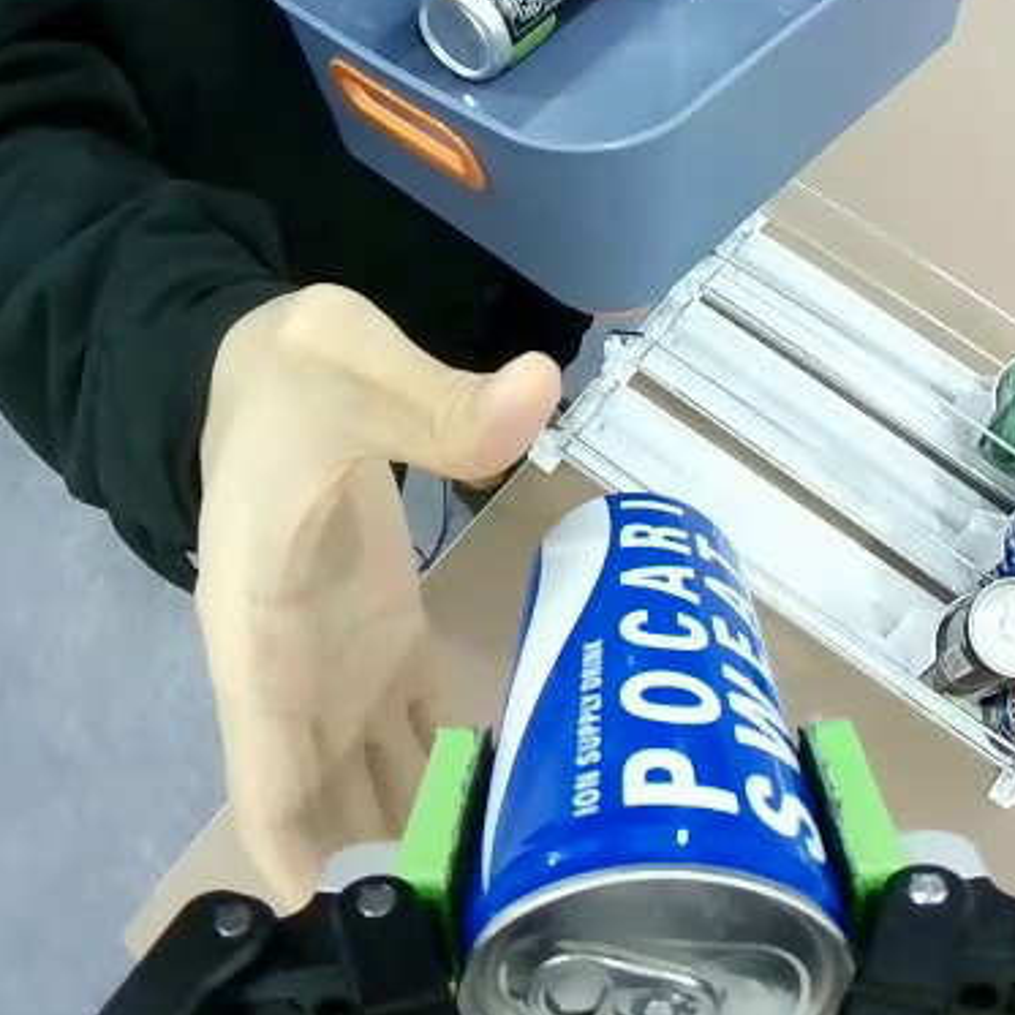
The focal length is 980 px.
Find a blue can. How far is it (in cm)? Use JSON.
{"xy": [657, 948], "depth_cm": 11.1}
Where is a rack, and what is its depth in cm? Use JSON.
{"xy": [801, 393], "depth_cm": 64.5}
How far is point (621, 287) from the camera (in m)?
0.35
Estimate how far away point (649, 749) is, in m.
0.13
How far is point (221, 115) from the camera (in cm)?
46.1
